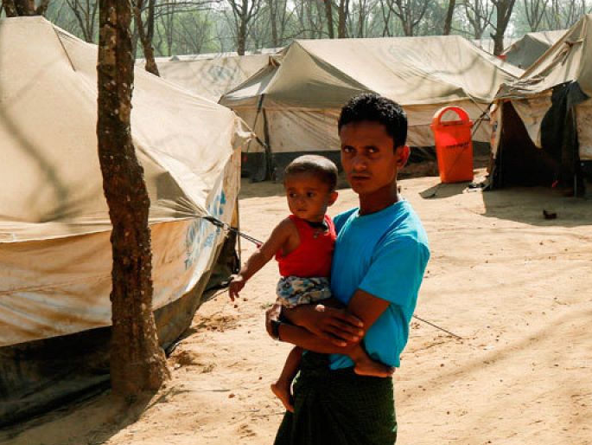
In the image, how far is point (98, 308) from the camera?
5.31 meters

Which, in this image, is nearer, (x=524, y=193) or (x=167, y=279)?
(x=167, y=279)

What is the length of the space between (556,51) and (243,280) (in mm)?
10664

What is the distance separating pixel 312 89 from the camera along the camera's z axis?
607 inches

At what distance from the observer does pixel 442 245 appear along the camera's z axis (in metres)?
8.70

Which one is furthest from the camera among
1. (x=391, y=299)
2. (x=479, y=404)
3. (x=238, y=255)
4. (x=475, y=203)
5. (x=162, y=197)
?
(x=475, y=203)

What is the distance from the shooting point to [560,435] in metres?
4.06

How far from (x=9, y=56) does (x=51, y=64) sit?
285mm

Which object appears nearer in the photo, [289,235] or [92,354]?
[289,235]

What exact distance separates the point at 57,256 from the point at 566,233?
5.87 m

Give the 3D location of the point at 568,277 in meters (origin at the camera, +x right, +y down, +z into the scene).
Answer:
(2.36, 0.48, 7.05)

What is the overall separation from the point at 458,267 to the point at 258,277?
190cm

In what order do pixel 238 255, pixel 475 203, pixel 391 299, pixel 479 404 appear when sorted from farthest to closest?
pixel 475 203 > pixel 238 255 > pixel 479 404 > pixel 391 299

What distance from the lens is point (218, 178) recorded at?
6596mm

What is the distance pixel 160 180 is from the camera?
565 cm

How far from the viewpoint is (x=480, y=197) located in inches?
474

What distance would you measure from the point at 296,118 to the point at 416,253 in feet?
44.7

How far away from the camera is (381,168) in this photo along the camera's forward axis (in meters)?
2.10

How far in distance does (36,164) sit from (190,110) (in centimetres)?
224

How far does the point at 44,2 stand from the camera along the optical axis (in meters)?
9.55

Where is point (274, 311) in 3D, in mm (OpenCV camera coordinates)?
(-55, 237, 2235)

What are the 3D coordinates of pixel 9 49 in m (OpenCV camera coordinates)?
(-2.08, -1.26, 6.26)
